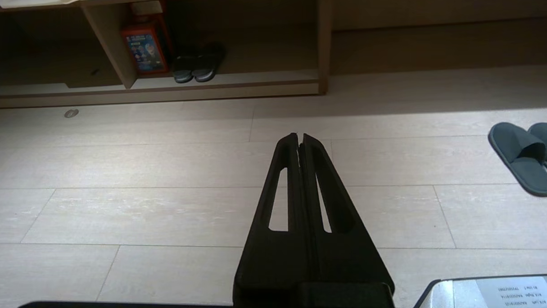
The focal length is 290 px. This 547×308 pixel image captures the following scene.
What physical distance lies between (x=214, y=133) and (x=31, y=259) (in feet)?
2.15

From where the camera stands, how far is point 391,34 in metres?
1.42

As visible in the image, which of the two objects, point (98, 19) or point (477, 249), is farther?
point (98, 19)

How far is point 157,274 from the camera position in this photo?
75.3cm

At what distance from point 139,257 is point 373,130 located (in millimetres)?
840

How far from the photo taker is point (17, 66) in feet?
4.66

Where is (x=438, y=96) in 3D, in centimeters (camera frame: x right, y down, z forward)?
(62.6, -21.9, 110.7)

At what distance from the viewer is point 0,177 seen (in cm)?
103.3

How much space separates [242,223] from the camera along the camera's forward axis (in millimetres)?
830

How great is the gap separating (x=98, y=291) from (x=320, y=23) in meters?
1.02

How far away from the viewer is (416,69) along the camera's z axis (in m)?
1.23

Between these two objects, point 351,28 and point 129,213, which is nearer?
point 129,213

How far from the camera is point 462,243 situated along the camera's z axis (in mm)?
737

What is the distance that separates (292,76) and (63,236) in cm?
93.8

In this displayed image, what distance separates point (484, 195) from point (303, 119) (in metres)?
0.61

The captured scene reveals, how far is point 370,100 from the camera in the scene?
1.13 meters

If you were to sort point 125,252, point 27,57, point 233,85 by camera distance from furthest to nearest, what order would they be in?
point 27,57, point 233,85, point 125,252

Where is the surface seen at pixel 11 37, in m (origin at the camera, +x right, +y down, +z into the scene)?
(-1.357, -0.601, 1.509)

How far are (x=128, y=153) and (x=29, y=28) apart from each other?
1133 millimetres

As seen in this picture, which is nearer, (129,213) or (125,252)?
(125,252)

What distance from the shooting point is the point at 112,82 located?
4.096 ft

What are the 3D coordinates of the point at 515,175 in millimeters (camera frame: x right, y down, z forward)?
(711, 64, 852)

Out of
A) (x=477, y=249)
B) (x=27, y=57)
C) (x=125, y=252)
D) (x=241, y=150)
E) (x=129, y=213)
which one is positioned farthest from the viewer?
(x=27, y=57)
